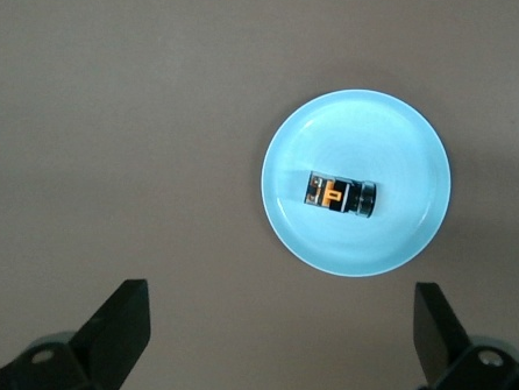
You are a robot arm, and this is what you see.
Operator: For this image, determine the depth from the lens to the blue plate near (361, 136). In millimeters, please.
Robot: around 457 millimeters
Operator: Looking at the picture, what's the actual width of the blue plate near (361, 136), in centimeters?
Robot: around 18.7 centimeters
